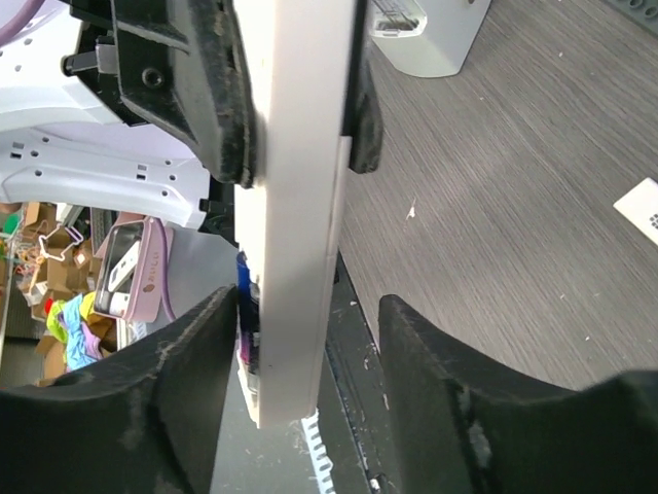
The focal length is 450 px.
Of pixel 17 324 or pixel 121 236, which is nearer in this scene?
pixel 121 236

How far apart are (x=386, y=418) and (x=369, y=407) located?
22 mm

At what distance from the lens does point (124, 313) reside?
0.772 meters

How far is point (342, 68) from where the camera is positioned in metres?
0.091

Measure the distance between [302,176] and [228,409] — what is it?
1.848 feet

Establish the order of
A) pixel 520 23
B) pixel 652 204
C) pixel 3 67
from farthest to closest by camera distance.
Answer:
pixel 520 23, pixel 652 204, pixel 3 67

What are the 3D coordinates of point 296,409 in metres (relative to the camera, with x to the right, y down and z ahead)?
(-0.010, 0.049, 0.133)

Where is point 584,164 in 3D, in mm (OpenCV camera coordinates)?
(201, -65, 353)

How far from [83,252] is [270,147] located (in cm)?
353.2

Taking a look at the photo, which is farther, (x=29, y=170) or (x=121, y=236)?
(x=121, y=236)

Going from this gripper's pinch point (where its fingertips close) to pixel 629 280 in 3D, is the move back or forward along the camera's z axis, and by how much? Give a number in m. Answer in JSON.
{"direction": "forward", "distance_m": 0.166}

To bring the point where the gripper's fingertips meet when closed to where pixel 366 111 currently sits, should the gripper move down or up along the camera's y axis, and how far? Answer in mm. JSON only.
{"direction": "up", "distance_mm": 48}

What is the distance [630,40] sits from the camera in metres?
0.350

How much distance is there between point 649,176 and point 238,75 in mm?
336

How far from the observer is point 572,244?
34.6 centimetres

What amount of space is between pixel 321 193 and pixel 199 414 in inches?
2.17

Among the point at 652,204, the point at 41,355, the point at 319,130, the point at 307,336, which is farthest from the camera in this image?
the point at 41,355

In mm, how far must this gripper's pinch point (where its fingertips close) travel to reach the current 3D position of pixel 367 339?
323

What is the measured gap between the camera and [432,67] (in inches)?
18.16

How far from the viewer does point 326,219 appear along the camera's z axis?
105 millimetres

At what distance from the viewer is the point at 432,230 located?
437mm

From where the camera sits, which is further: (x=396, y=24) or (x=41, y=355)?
(x=41, y=355)

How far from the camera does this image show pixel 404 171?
47.9 centimetres

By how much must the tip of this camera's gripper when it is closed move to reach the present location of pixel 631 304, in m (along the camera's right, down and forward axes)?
(0.217, 0.022, 0.162)

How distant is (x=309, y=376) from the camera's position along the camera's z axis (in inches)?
5.01

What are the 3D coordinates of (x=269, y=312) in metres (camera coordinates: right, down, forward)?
(-0.015, 0.017, 0.114)
